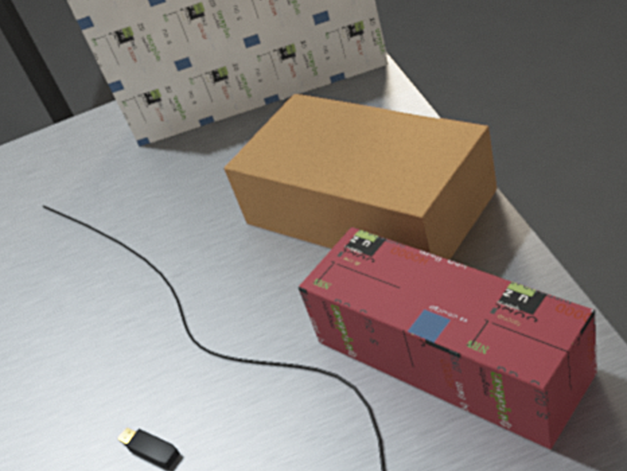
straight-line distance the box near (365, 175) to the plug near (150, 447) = 28.0 centimeters
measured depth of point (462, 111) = 238.9 centimeters
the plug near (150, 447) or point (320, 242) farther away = point (320, 242)
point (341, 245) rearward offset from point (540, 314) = 9.5 centimeters
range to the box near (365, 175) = 69.2 centimeters
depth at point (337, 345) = 64.9 centimeters
